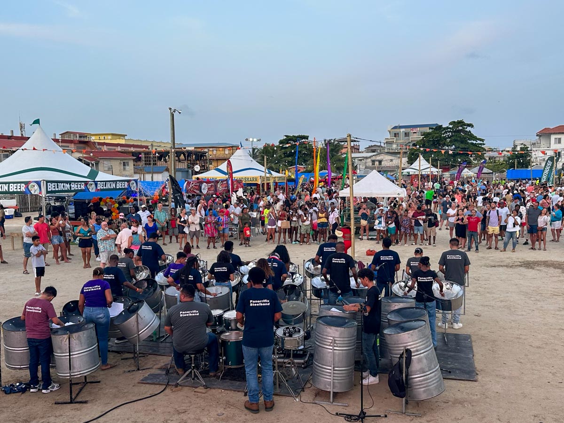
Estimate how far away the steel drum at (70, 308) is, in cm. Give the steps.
Edge pixels: (61, 314), (81, 314)
Real size ≈ 32.2 cm
Size in the image = 81 − 61 = 20 px
Focal length ≈ 460 px
Distance from the camera = focal length × real size ÷ size in the image = 460 × 32.2 ÷ 20 = 740.6 cm
